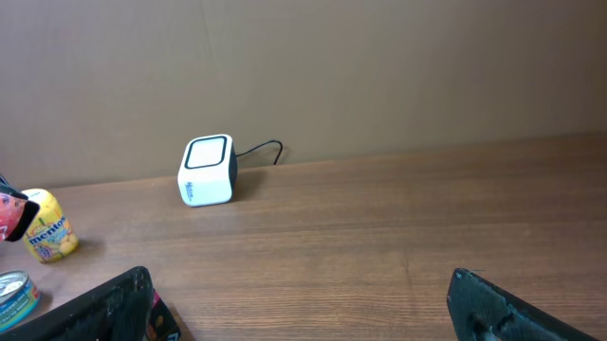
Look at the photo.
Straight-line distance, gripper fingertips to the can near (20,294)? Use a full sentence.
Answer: The straight-line distance between the gripper tips and the can near (20,294) is 430 millimetres.
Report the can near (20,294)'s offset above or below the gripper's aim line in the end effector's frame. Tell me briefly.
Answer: It's 208 millimetres down.
